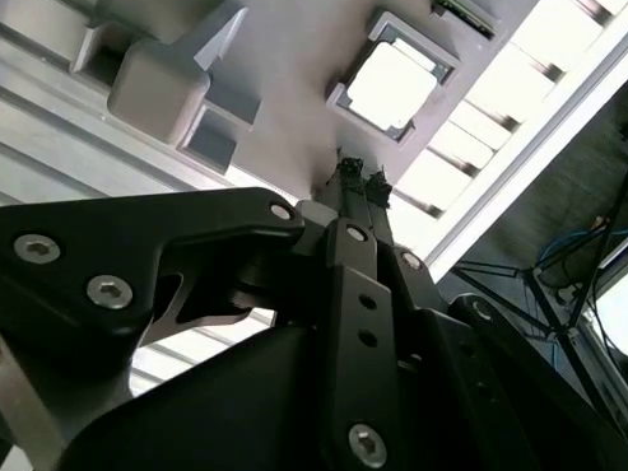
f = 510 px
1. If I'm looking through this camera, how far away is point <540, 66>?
31.5 cm
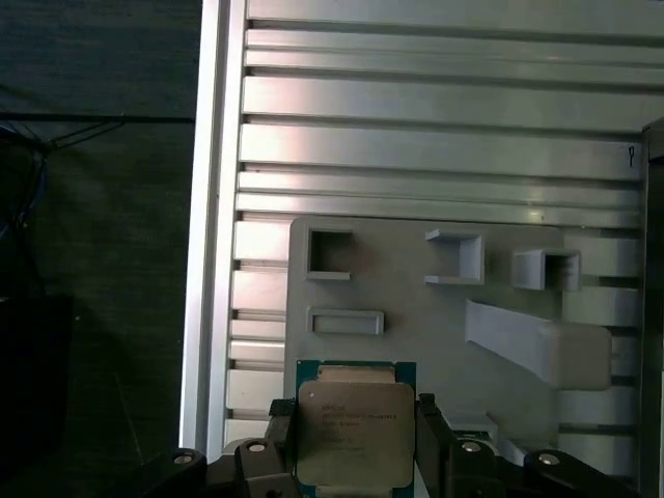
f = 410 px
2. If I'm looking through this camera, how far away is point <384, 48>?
33.8 cm
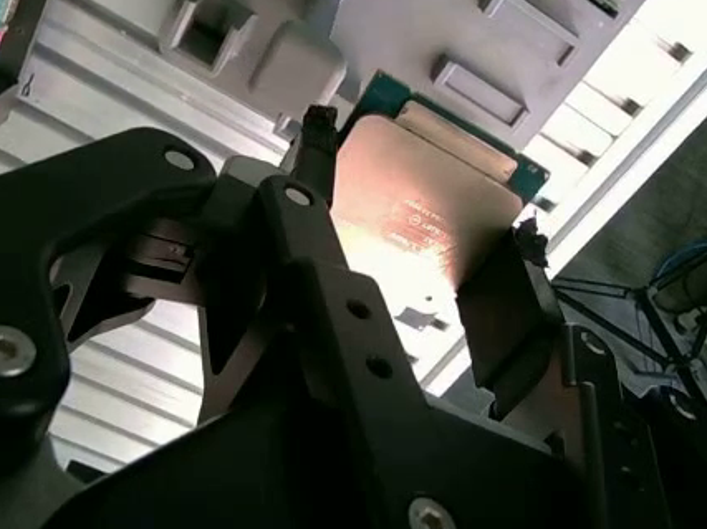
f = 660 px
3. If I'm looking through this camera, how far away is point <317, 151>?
13.1 cm
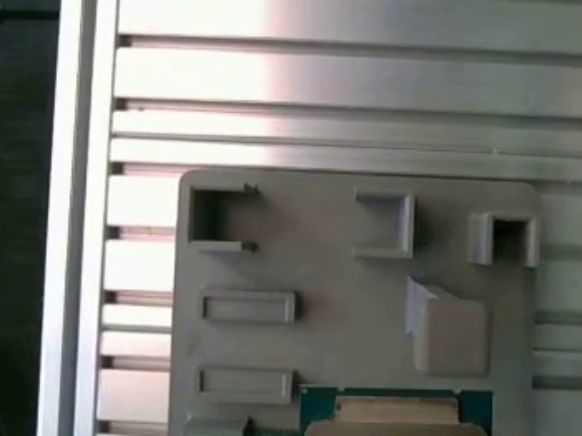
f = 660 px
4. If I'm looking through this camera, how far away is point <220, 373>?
39.5 cm
